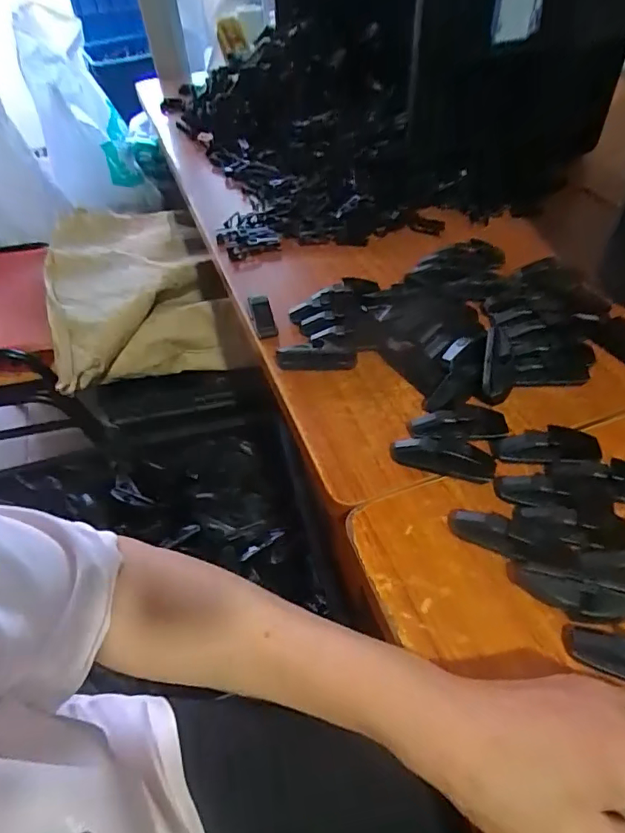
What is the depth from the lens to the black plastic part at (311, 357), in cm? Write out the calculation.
Opposite edges: (275, 356), (356, 358)
Real span across the line of sight ≈ 7.5 cm
Apparent span = √((356 − 275)² + (358 − 356)²) = 81 px
Focal length ≈ 510 px
Depth = focal length × real span / apparent span = 510 × 7.5 / 81 = 47.2 cm
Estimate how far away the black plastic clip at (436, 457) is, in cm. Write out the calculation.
Opposite edges: (391, 445), (495, 467)
Real span across the line of sight ≈ 8.0 cm
Apparent span = √((495 − 391)² + (467 − 445)²) = 106 px
Depth = focal length × real span / apparent span = 510 × 8.0 / 106 = 38.5 cm
